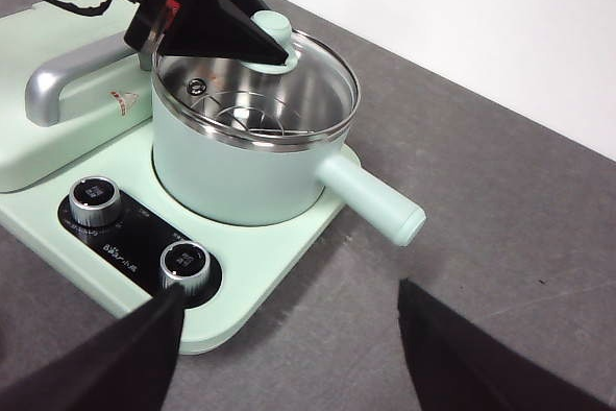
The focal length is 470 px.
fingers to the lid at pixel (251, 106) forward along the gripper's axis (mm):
289
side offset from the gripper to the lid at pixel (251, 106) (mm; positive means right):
-33
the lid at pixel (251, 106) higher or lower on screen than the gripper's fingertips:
higher
